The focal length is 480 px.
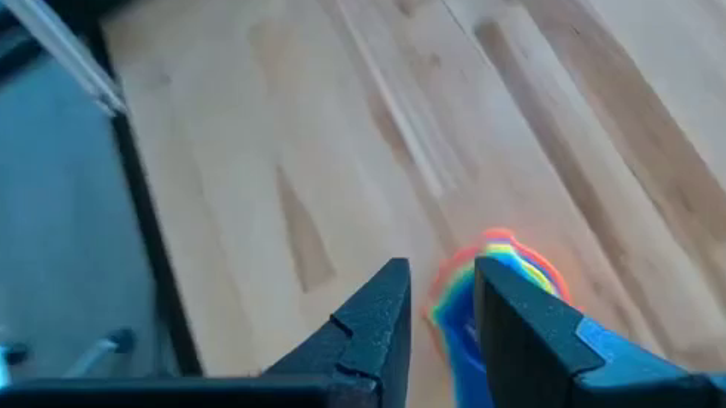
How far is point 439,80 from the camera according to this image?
14.97 inches

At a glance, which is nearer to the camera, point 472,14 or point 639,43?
point 639,43

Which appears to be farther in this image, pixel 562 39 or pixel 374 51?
pixel 374 51

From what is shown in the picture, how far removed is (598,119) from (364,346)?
328mm

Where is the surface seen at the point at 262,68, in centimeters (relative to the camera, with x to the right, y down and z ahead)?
(-9.0, -12.2, 43.8)

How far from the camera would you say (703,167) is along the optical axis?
30.6 centimetres

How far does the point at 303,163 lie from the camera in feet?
1.33

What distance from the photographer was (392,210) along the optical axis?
37.1cm

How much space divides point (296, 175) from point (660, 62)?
29.1cm

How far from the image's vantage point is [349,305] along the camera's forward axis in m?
0.08

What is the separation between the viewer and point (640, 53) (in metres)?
0.33

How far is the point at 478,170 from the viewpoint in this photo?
35.6cm

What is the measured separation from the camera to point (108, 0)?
0.50 m

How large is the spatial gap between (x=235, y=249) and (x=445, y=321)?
0.677 feet

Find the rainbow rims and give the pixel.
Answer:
(500,256)

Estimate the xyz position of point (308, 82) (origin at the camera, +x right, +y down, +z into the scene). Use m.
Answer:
(-0.046, -0.106, 0.420)

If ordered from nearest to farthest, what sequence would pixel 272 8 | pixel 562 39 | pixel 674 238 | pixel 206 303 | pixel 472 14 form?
pixel 674 238
pixel 562 39
pixel 472 14
pixel 206 303
pixel 272 8

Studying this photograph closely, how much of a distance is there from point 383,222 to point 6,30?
0.47 meters
